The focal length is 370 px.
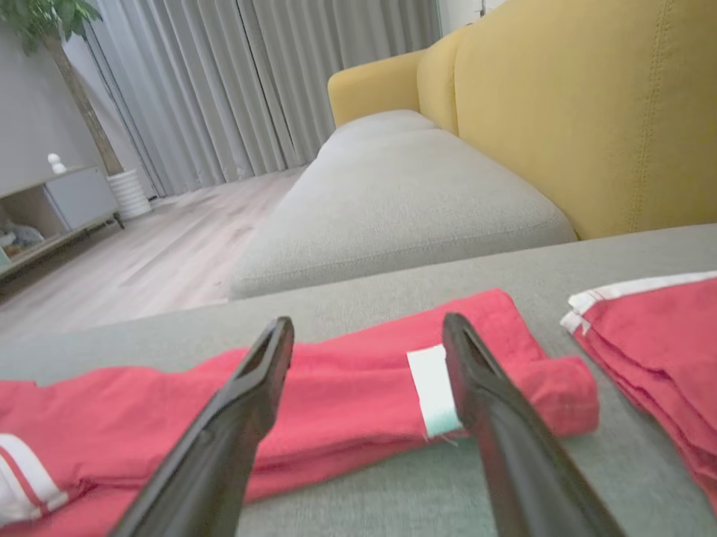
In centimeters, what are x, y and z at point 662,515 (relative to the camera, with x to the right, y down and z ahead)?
(12.0, 9.7, 13.1)

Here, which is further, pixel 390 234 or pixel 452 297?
pixel 390 234

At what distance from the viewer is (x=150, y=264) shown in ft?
6.11

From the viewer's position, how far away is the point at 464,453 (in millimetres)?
172

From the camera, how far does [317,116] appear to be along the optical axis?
3415 millimetres

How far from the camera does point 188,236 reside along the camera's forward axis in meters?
2.18

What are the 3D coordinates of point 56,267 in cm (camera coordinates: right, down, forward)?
(-185.2, -0.8, 225.3)

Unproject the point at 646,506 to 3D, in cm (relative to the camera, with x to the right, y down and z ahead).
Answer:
(11.6, 9.6, 13.5)

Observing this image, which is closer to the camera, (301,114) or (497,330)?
(497,330)

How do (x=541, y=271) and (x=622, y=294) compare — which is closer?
(x=622, y=294)

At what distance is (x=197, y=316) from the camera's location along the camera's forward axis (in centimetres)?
39.8

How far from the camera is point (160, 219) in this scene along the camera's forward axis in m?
2.81

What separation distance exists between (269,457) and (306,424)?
0.077ft

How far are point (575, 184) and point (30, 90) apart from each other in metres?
3.42

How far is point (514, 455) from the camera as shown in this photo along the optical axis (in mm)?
62

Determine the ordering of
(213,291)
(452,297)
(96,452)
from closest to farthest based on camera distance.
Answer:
1. (96,452)
2. (452,297)
3. (213,291)

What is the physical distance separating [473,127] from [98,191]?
2580 mm

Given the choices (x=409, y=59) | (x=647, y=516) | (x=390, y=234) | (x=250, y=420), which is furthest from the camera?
(x=409, y=59)

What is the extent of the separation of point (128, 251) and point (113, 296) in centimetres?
68.6

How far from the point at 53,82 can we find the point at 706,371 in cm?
379.4

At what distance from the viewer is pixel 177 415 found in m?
0.21

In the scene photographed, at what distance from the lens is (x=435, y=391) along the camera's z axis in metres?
0.18

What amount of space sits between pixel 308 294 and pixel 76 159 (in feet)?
10.83
